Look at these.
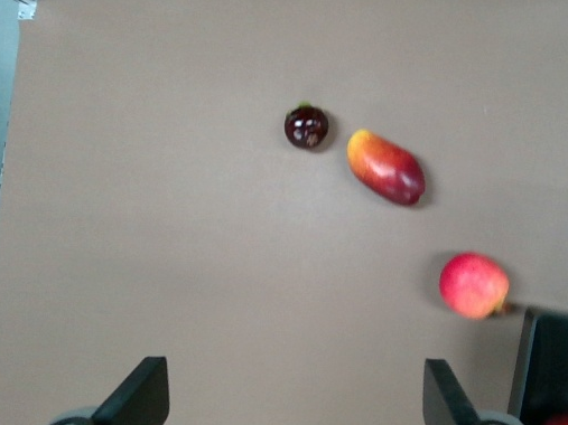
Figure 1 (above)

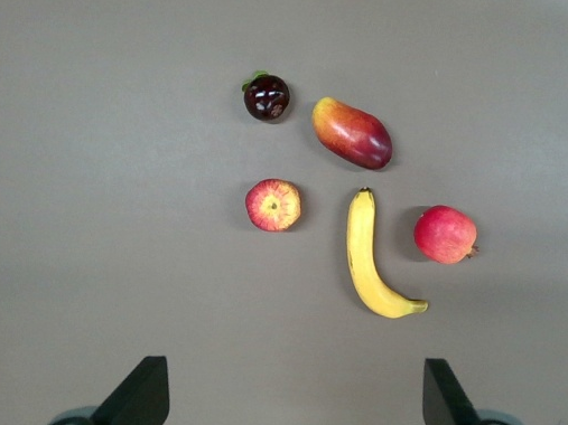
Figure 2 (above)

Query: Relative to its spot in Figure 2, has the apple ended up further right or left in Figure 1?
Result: right
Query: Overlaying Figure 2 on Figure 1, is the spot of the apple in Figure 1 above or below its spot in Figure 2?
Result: below
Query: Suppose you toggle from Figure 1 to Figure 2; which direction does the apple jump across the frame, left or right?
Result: left
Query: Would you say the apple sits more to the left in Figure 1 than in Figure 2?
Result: no
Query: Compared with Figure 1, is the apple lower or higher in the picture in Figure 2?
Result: higher
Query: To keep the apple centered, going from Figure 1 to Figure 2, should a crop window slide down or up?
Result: up
